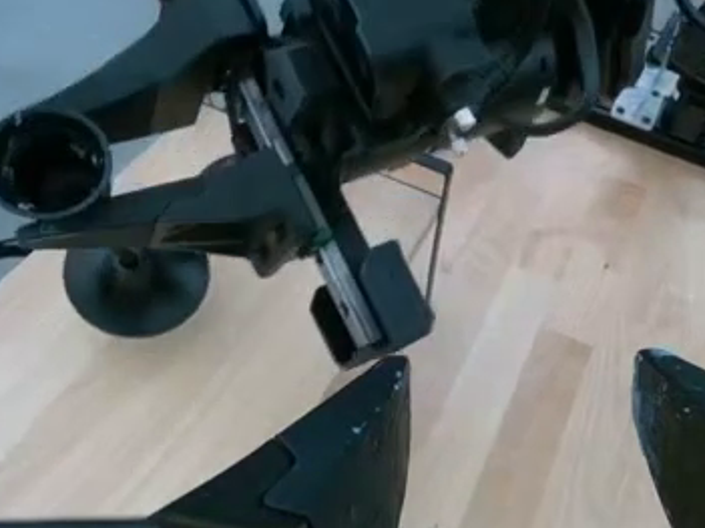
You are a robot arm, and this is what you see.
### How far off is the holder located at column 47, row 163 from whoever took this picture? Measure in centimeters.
About 20.9 centimeters from the camera.

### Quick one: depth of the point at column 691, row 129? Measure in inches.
It's about 26.6 inches away.

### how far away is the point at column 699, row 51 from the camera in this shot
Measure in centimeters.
Approximately 60.6 centimeters.

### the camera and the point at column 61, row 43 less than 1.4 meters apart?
No

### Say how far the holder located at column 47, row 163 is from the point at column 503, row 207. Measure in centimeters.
Looks like 49.3 centimeters.

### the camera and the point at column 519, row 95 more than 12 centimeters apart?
Yes

